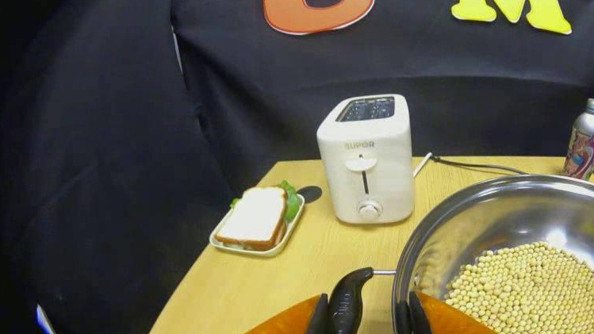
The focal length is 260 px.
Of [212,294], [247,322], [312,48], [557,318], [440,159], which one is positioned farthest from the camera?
[312,48]

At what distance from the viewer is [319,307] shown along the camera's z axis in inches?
4.65

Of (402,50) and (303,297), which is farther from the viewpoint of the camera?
(402,50)

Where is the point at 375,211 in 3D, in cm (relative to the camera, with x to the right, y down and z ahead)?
(9.9, 6.4, 30.6)

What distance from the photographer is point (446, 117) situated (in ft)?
1.660

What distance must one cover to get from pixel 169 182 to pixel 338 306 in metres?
0.621

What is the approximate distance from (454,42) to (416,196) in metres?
0.413

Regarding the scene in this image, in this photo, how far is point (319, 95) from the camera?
58.3 cm

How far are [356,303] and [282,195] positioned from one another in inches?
10.92

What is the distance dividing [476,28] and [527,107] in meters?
0.257

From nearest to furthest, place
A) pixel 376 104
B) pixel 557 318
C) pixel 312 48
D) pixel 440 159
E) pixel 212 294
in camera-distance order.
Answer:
pixel 557 318 < pixel 212 294 < pixel 376 104 < pixel 440 159 < pixel 312 48

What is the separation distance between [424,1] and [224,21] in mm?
485

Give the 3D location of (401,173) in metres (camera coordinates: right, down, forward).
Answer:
(0.125, 0.008, 0.285)

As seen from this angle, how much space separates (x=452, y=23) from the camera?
40.7 cm

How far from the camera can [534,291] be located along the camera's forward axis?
0.122m

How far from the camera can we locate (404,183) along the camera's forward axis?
0.292 meters

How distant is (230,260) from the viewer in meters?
0.342

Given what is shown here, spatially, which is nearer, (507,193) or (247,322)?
(507,193)

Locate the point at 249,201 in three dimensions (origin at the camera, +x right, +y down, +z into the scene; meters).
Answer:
(-0.077, 0.060, 0.394)

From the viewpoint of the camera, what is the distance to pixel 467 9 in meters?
0.374

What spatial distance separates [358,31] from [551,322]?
647 millimetres

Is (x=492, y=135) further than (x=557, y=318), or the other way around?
(x=492, y=135)

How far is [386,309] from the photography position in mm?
209
